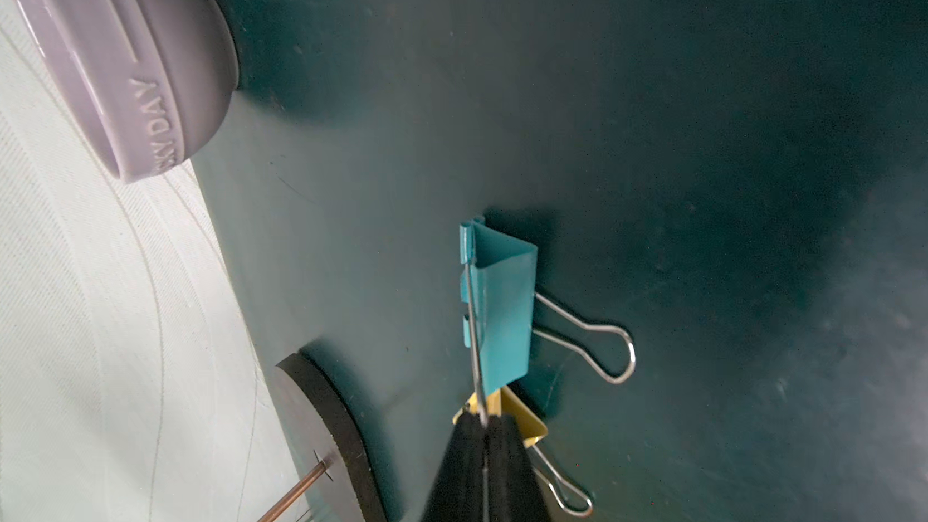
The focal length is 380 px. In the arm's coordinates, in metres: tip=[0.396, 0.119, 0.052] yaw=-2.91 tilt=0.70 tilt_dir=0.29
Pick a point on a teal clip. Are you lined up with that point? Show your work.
Teal clip: at (502, 312)
Spot straight below the gripper: (558, 341)
Gap right in the picture ≈ -0.012 m
Gap up in the picture ≈ 0.013 m
Picture right, in the arm's axes = (cos(yaw), sin(yaw)) = (cos(-2.91), sin(-2.91)) = (-0.973, -0.230)
Picture up, in the arm's axes = (-sin(yaw), cos(yaw)) = (0.230, -0.973)
Move = gap right × picture right + gap up × picture up = -0.012 × (-0.973, -0.230) + 0.013 × (0.230, -0.973) = (0.015, -0.010) m
Target = tip + move = (0.396, 0.119) + (0.015, -0.010) = (0.411, 0.109) m
Distance to move = √(0.015² + (-0.010)²) = 0.018 m
Lined up (within 0.02 m)? 0.018 < 0.02, so yes
